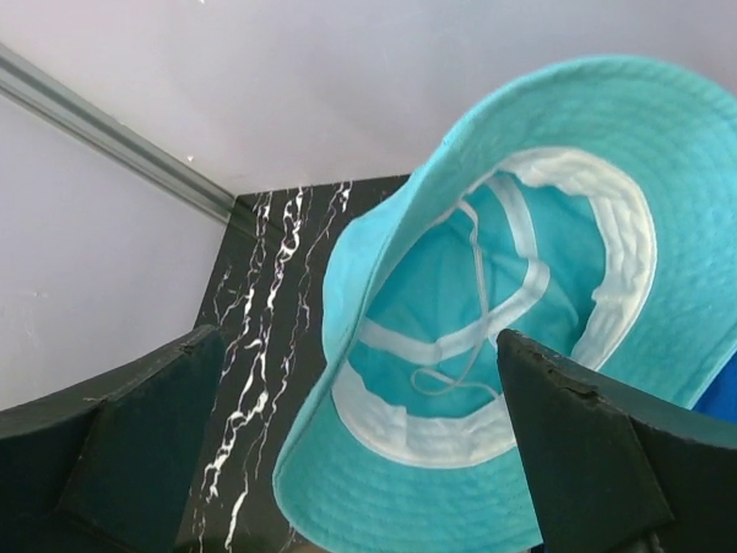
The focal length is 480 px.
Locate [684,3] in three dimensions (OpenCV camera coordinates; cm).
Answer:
(16.7, -14.4, 24.9)

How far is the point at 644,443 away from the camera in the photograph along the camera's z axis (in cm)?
7.2

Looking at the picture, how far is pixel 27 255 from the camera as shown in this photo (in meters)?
0.440

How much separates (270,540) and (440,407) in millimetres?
216

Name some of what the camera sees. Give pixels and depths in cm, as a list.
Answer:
- teal hat [359,380]: 26.4 cm

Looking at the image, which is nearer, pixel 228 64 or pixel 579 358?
pixel 579 358

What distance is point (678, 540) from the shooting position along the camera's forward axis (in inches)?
2.63

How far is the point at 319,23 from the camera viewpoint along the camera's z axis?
31.0cm

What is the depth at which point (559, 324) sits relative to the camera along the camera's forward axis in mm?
288

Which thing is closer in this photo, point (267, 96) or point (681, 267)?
point (681, 267)

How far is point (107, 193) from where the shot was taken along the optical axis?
0.498 m

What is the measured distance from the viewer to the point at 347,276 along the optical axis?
0.235m

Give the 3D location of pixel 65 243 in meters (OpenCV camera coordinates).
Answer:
(-0.299, -0.033, 0.466)

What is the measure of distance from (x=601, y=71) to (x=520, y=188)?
10.0cm

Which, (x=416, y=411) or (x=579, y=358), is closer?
(x=579, y=358)

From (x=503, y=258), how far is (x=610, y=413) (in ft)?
0.749

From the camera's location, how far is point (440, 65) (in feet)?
1.067

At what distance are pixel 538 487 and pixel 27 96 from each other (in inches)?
20.15
